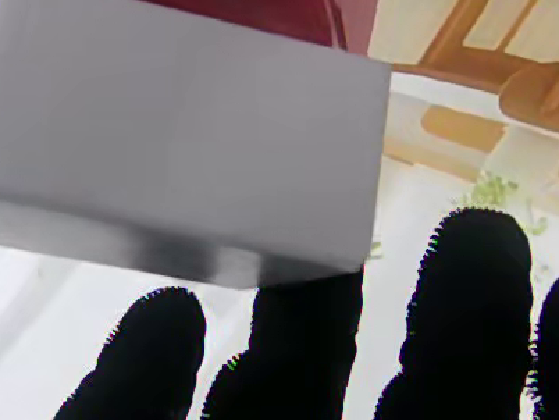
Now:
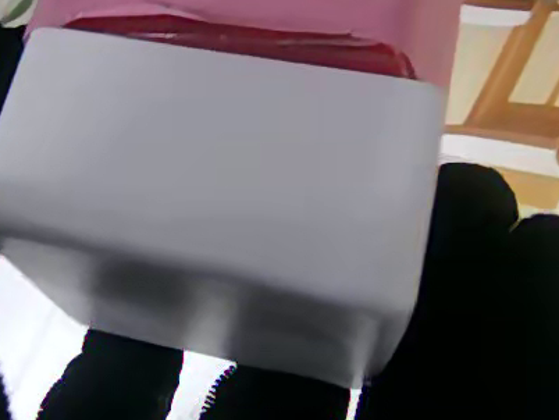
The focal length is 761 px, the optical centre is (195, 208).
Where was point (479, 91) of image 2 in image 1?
[434, 33]
